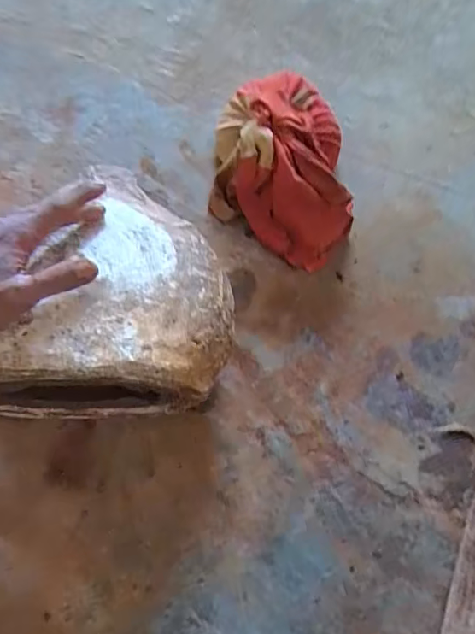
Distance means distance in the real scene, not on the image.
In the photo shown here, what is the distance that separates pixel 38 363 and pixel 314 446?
0.925 ft

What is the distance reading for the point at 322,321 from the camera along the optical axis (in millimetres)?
566

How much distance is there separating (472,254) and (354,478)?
319 millimetres

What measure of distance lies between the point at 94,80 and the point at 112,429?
1.629ft

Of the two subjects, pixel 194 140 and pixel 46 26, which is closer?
pixel 194 140

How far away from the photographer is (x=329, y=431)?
0.515m

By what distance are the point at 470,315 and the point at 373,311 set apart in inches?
4.46

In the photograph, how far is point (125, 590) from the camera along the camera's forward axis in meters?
0.448

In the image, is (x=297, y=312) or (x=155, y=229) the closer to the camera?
(x=155, y=229)

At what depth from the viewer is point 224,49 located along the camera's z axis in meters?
0.726

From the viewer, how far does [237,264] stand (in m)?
0.597

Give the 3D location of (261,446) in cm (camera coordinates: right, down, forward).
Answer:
(2.5, 13.3, 50.5)

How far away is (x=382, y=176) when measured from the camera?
647mm

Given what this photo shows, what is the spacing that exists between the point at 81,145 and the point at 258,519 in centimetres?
53.2

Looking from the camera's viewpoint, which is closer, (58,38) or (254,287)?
(254,287)

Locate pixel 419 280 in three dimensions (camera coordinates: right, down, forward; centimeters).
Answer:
(22.0, -4.4, 59.5)

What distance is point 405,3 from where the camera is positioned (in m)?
0.808

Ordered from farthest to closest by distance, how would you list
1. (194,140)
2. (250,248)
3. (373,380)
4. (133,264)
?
(194,140)
(250,248)
(373,380)
(133,264)

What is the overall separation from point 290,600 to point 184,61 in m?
0.698

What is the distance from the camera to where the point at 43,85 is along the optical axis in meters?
0.713

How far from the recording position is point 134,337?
41.8 centimetres

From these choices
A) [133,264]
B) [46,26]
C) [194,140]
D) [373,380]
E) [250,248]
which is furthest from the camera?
[46,26]

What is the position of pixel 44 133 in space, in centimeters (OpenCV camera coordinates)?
(-26.5, -25.2, 67.7)
